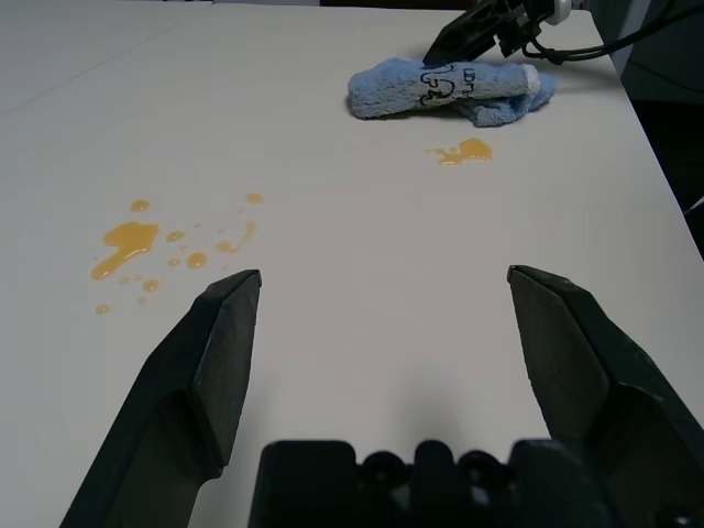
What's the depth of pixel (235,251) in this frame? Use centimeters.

It's about 27.1 cm away.

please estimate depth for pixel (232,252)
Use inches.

Estimated at 10.6 in.

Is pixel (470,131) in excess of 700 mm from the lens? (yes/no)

No

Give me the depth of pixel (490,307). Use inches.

The camera is 9.3 in from pixel (490,307).

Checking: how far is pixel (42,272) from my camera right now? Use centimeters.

About 25.7 cm from the camera.

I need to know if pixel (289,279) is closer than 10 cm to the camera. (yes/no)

No

